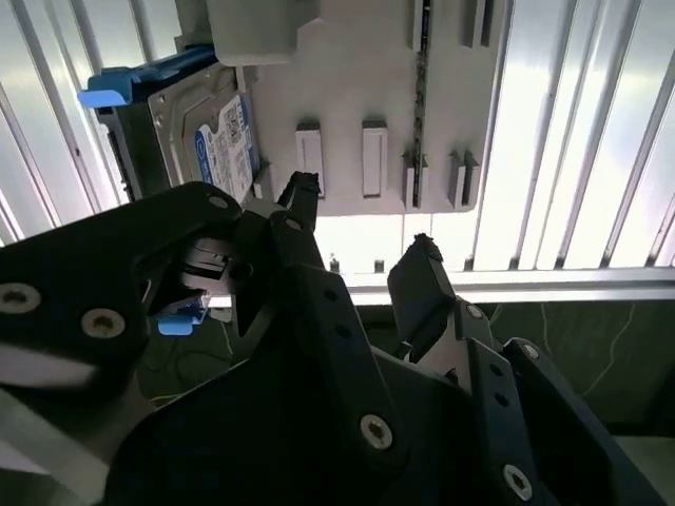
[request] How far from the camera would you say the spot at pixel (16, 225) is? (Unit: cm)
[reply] 36.1 centimeters
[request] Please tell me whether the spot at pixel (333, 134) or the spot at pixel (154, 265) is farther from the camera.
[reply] the spot at pixel (333, 134)
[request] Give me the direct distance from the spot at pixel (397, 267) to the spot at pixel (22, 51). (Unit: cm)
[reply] 30.8 centimeters
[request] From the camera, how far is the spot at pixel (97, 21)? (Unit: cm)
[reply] 27.6 centimeters
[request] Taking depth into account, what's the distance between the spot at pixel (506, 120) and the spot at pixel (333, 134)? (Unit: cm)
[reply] 12.6 centimeters
